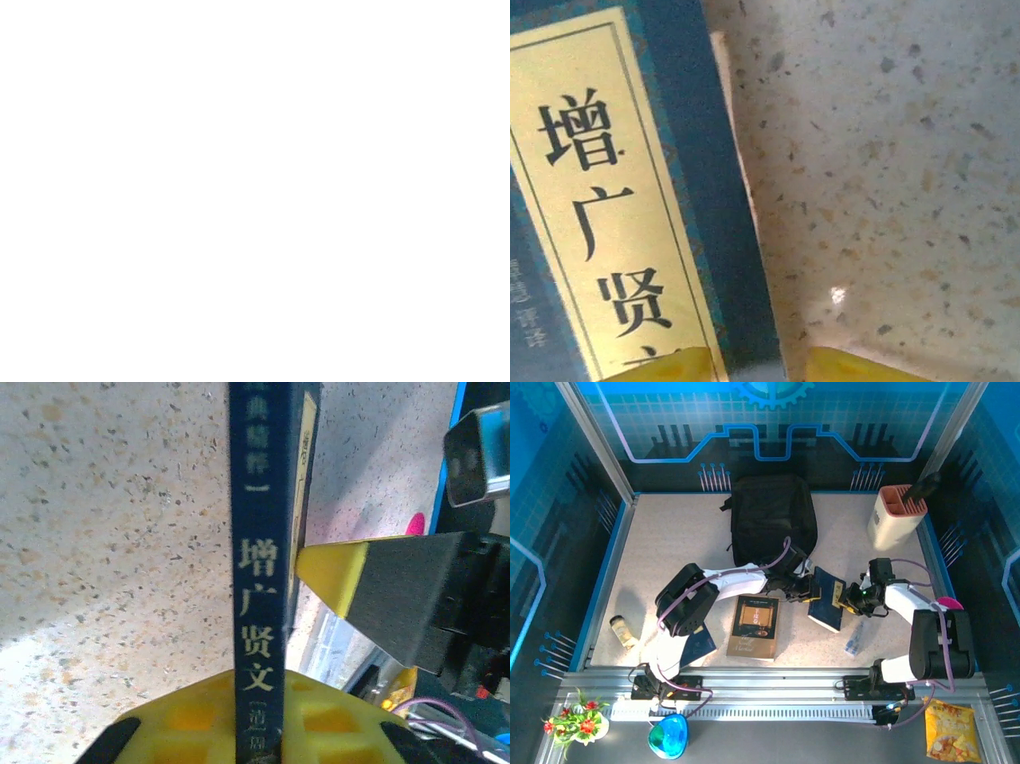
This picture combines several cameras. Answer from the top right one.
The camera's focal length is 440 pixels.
<question>Need depth of the cover @ (561, 213) from the camera. I need it in cm. Number only.</question>
<answer>8.5</answer>
<question>How far to the left or right of where the gripper is pointing is the cover @ (561, 213), in cm? Number only. Count left as positive.</question>
<answer>3.8</answer>
<question>Looking through the wrist camera, do I go up or down to face the cover @ (561, 213) head-on?</question>
<answer>up</answer>
